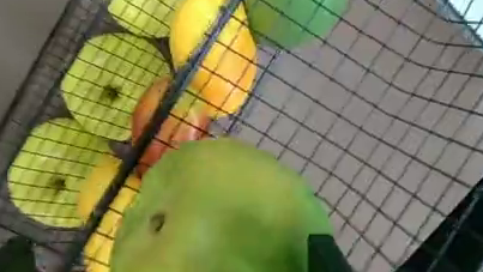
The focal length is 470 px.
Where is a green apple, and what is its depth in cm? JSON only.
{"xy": [118, 66], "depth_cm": 45.2}
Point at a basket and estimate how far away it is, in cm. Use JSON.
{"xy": [368, 84], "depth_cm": 58.7}
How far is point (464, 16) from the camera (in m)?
0.576
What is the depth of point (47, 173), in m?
0.460
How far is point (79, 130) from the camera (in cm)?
47.8
